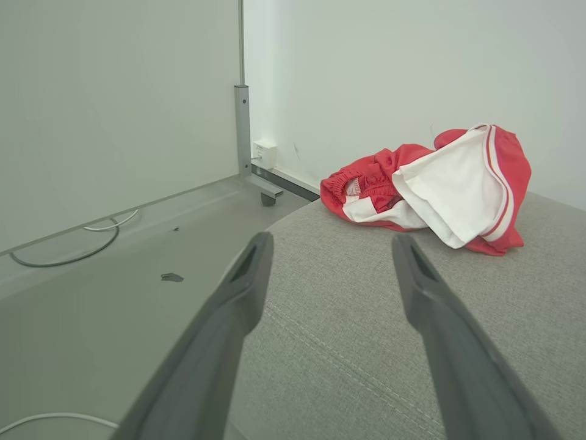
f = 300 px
Say the depth of point [94, 390].
[A] 28.8 cm
[B] 49.1 cm
Answer: [B]
need distance point [582, 240] to point [188, 231]
[A] 90.5 cm
[B] 60.6 cm
Answer: [A]
Please tell me the depth of point [290, 63] as seen from the camera.
[A] 155.6 cm
[B] 98.4 cm
Answer: [B]
Find the depth of point [188, 231].
[A] 93.0 cm
[B] 184.0 cm
Answer: [A]
What's the z-distance of point [582, 240] from the camera?
[A] 6.8 cm
[B] 31.4 cm
[C] 3.1 cm
[D] 14.6 cm
Answer: [B]
Estimate the true distance between point [508, 220] and point [94, 390].
[A] 227.6 cm
[B] 426.0 cm
[C] 64.9 cm
[D] 121.6 cm
Answer: [C]
